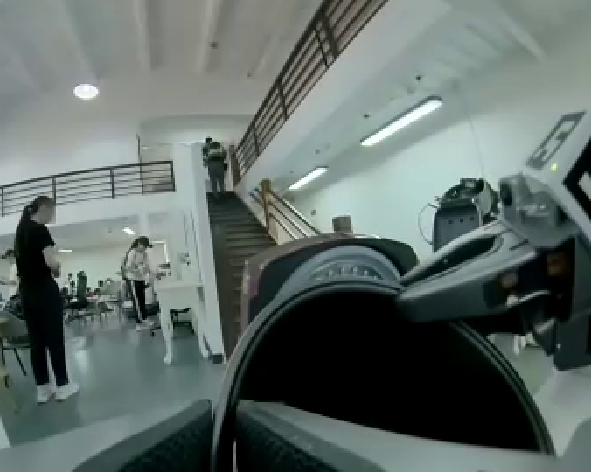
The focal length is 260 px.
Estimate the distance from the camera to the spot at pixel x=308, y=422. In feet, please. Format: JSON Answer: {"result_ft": 0.3}
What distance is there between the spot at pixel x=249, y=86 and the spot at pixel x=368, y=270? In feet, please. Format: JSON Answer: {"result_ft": 22.3}
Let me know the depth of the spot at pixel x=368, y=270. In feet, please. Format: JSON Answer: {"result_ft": 1.1}
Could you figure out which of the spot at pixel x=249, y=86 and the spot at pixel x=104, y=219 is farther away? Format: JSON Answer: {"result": "spot at pixel x=249, y=86"}
